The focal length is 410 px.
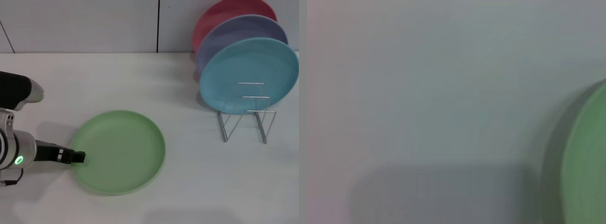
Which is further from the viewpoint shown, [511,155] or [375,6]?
[375,6]

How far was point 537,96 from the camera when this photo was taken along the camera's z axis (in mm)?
261

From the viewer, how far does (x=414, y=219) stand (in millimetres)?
222

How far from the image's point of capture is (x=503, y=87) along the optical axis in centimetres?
26.4

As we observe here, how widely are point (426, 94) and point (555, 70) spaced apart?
8.8cm

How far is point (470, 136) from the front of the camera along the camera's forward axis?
246 millimetres

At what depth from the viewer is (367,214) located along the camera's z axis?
22.3 centimetres

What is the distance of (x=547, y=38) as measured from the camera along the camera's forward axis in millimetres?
287

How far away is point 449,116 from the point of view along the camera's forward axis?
0.829 feet

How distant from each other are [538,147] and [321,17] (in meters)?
0.177

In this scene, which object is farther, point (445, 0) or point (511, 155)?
point (445, 0)

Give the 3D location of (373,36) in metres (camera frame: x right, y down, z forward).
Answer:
(-0.058, -0.053, 0.286)

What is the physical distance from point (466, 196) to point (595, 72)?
0.401 ft

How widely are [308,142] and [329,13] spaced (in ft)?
0.336

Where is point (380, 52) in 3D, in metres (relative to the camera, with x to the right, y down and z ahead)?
(-0.051, -0.040, 0.278)

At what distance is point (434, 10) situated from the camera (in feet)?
0.981

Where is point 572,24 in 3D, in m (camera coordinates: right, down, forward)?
(0.084, -0.064, 0.294)

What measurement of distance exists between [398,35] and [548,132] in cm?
12.3

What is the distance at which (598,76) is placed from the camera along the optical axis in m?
0.270

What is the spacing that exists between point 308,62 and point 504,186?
15.2 centimetres
